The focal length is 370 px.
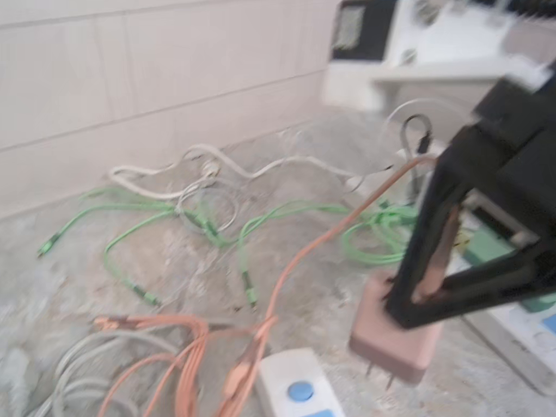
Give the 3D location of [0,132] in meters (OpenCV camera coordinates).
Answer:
(-0.327, -0.085, 0.400)

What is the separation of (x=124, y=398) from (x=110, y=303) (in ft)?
0.325

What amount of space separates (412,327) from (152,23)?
1.490 feet

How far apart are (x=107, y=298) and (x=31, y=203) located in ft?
0.701

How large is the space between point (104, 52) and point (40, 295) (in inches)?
11.21

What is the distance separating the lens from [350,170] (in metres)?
0.584

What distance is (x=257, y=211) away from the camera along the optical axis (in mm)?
479

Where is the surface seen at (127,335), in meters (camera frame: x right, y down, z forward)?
(-0.139, 0.109, 0.309)

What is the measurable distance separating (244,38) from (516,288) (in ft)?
1.691

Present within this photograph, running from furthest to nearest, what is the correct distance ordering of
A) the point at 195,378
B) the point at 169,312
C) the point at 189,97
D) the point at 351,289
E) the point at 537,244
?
the point at 189,97
the point at 351,289
the point at 169,312
the point at 195,378
the point at 537,244

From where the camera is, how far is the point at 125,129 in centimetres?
50.2

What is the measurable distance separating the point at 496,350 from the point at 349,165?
12.46 inches

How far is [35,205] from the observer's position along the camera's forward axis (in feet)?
1.498

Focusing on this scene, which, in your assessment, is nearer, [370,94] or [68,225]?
[370,94]

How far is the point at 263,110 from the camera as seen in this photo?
661mm

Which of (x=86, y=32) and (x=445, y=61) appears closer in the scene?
(x=445, y=61)

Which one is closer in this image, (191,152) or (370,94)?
(370,94)

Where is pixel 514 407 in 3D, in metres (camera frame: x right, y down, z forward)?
(0.189, 0.153, 0.313)

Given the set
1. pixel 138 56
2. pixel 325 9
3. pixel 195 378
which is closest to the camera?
pixel 195 378

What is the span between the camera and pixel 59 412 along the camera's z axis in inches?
9.78

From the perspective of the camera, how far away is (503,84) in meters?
0.156

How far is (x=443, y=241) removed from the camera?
19.1 centimetres

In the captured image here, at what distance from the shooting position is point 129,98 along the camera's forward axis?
0.490 meters
